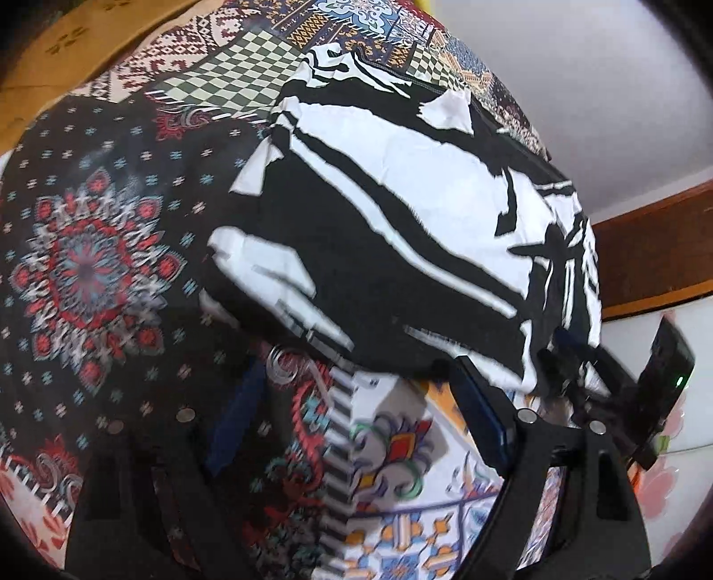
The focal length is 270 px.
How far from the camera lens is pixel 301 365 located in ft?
0.383

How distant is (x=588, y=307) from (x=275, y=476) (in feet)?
1.238

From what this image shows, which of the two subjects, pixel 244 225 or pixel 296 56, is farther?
pixel 296 56

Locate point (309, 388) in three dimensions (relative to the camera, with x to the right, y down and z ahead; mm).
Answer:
(-21, 44, 114)

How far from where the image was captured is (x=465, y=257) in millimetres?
164

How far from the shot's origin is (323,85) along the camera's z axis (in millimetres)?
153

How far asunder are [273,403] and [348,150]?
135 mm

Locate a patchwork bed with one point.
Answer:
(89, 268)

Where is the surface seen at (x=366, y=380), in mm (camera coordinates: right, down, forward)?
(4, 43, 123)

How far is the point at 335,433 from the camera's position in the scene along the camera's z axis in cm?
10.7

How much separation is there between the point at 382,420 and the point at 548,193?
0.293 meters

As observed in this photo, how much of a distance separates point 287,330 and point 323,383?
0.029 metres

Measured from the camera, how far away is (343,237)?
0.411 feet

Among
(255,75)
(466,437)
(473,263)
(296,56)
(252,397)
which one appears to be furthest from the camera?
(296,56)

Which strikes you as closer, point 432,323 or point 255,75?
point 432,323

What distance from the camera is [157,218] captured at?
0.109m

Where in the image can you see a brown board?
(659,254)

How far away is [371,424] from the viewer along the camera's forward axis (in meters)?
0.113

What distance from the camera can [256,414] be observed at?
3.95 inches
